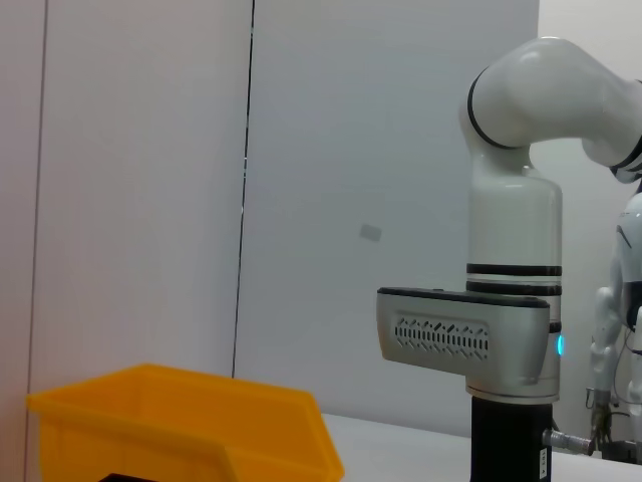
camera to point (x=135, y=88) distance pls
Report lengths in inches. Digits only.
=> 25.4
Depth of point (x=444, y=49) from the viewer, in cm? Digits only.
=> 82.4
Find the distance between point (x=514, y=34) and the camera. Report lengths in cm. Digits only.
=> 80.1
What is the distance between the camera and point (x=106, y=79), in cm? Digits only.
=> 60.3
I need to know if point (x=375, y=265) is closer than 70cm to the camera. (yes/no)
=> no
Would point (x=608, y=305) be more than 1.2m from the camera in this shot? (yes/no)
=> yes
